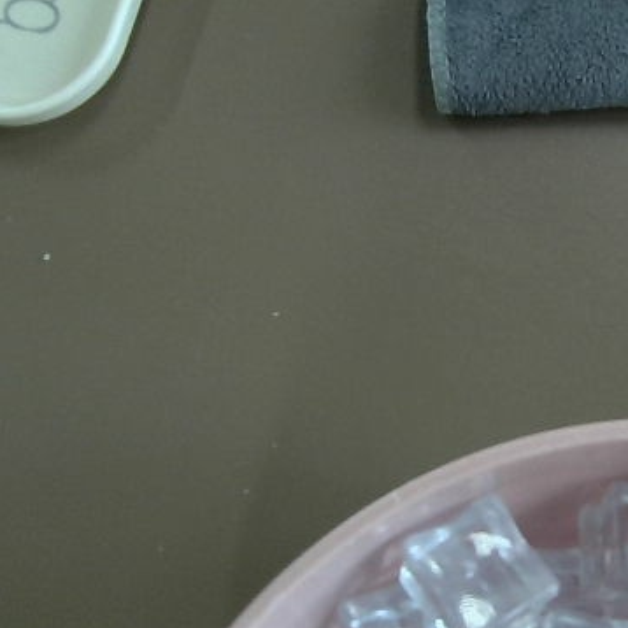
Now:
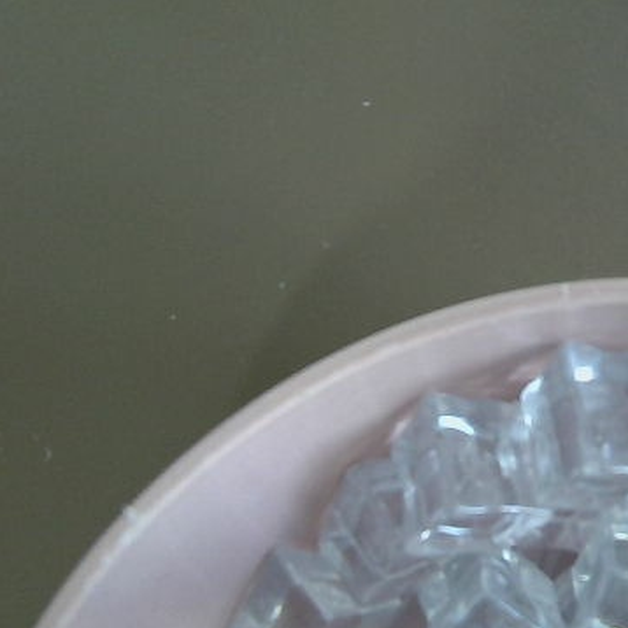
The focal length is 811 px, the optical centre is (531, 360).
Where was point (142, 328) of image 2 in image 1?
[136, 566]
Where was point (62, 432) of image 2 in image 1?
out of view
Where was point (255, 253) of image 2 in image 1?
[216, 470]
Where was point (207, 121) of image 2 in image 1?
[145, 370]
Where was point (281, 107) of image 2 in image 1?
[205, 339]
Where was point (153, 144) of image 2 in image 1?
[103, 404]
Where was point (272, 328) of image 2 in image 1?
[249, 531]
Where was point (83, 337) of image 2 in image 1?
[86, 590]
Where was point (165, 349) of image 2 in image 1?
[161, 579]
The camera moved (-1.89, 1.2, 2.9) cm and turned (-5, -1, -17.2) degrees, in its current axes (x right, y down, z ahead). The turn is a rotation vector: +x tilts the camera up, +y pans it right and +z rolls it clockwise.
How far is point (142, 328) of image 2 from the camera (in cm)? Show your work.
Match in image 1: (136, 566)
Lens distortion: small
With the camera's turn undone = (136, 566) rotated by (5, 1, 17.2) degrees = (126, 371)
Disparity in y = 371 − 328 = 43 px
Pixels from centre = 371 − 360 = 11 px
Depth = (focal length × move down − pixels from centre × move ahead) ÷ disparity = (811 × 1.2 − 11 × 2.9) ÷ 43 = (973.2 − 31.9) ÷ 43 = 941.3 ÷ 43 = 21.9 cm
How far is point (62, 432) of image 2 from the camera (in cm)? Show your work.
Match in image 1: out of view, so can't triangulate
Depth ≈ 21.5 cm
